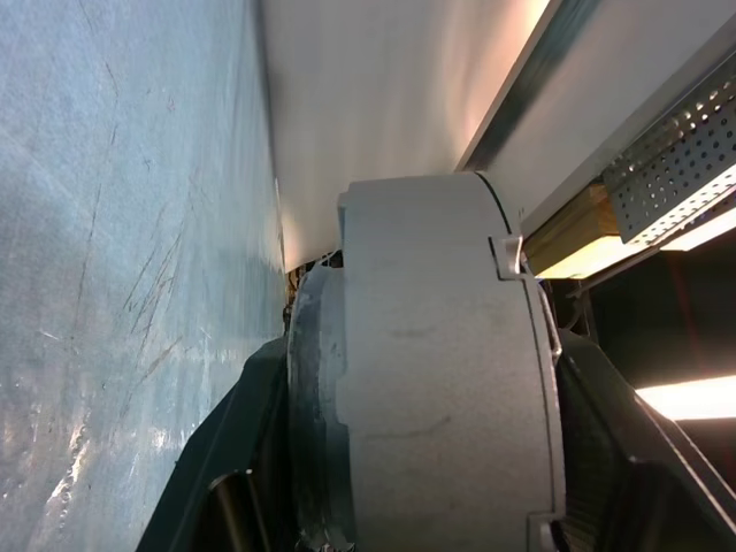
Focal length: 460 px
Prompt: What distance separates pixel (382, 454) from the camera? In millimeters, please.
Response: 64

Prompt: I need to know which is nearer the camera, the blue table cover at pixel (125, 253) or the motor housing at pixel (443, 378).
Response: motor housing

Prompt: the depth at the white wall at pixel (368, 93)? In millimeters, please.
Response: 813

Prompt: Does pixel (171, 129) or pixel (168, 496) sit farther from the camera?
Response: pixel (171, 129)

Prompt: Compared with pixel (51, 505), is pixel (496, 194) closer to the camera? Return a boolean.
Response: true

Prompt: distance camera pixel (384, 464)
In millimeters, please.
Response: 63

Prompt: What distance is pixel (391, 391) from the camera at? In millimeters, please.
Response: 65

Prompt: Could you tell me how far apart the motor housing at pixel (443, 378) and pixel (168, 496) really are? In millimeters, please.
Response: 42

